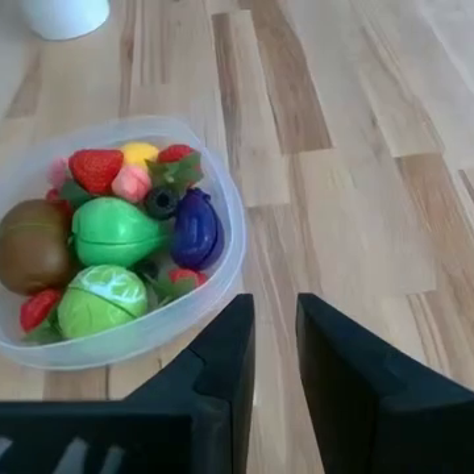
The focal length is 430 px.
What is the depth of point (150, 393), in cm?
6.0
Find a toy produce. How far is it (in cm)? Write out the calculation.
Pixel: (116, 237)
Opposite edges: (73, 229), (166, 235)
Size in pixels = √((166 - 73)² + (235 - 229)²) = 93 px
Physical size ≈ 6.0 cm
Distance = focal length × physical size / size in pixels = 430 × 6.0 / 93 = 27.7 cm
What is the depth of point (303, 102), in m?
0.39
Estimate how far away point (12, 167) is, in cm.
37.3
